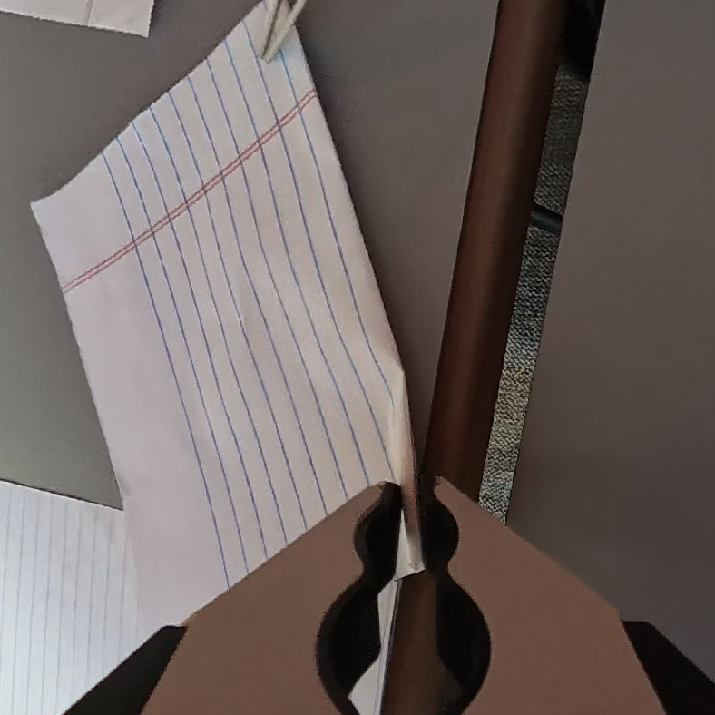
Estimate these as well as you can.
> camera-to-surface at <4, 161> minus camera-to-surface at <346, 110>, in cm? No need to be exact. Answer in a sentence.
In this image, the surface at <4, 161> is behind the surface at <346, 110> by roughly 7 centimeters.
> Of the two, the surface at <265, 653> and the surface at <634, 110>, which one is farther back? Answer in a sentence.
Of the surface at <265, 653> and the surface at <634, 110>, the more distant from the viewpoint is the surface at <634, 110>.
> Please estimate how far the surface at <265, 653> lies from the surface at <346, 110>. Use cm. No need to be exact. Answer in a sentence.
distance from the surface at <265, 653> to the surface at <346, 110> is roughly 12 centimeters
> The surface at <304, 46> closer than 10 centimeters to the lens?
no
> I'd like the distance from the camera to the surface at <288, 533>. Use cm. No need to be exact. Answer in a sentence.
The surface at <288, 533> has a depth from the camera of 17 centimeters.
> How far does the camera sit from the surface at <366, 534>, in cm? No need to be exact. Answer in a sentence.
Looking through the camera, the surface at <366, 534> is about 11 centimeters away.
